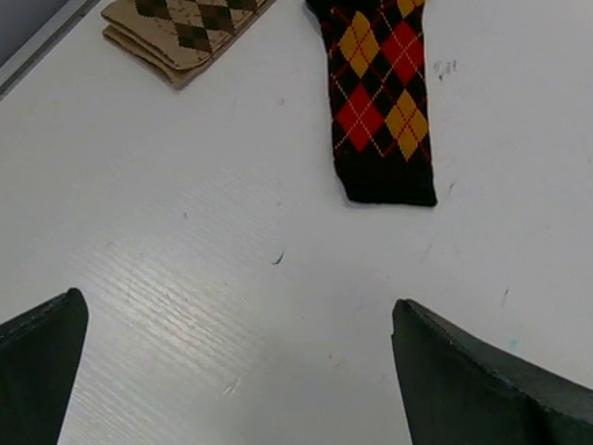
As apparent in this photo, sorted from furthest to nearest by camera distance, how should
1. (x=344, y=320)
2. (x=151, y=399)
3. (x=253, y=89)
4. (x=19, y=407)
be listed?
(x=253, y=89) → (x=344, y=320) → (x=151, y=399) → (x=19, y=407)

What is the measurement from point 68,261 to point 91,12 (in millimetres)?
193

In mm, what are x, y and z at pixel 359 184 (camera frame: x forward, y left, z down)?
(384, -44, -27)

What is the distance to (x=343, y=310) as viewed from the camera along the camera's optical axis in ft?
1.176

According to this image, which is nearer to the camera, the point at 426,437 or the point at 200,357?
the point at 426,437

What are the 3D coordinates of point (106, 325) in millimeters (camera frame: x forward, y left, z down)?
(322, 118, 64)

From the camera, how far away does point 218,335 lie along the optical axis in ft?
1.100

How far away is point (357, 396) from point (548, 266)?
179mm

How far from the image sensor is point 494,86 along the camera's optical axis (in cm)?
45.1

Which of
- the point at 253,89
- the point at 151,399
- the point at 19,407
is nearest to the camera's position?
the point at 19,407

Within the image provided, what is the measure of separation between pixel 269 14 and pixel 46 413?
375 mm

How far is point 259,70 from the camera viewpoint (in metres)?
0.407

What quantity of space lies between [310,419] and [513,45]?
1.159ft

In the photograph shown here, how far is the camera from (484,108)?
17.35 inches

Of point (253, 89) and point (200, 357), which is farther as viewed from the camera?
point (253, 89)

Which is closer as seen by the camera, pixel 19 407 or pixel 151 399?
pixel 19 407

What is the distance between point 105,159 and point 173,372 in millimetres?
151

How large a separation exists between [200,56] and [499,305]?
27.9cm

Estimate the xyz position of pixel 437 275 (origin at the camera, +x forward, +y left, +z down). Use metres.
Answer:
(0.382, -0.099, 0.038)

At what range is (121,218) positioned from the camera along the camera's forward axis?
34.7 centimetres

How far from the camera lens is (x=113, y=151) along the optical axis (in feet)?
1.184

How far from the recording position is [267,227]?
14.43 inches

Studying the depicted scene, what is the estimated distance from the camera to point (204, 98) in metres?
0.389
